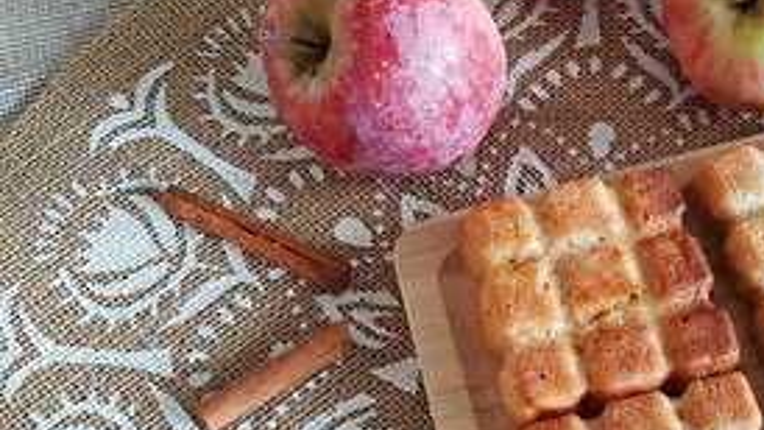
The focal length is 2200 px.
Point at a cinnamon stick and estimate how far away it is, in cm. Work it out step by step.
Position in the image: (255, 238)
Endpoints: (154, 191), (349, 280)
Span in the image = √((349 − 154)² + (280 − 191)²) = 214 px
Actual span ≈ 7.3 cm
Depth = focal length × actual span ÷ span in the image = 2200 × 7.3 ÷ 214 = 75.0 cm
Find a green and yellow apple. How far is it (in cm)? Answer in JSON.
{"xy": [759, 4], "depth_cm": 72.7}
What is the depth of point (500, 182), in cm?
75.8
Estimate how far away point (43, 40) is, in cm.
78.7
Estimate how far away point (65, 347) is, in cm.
73.8
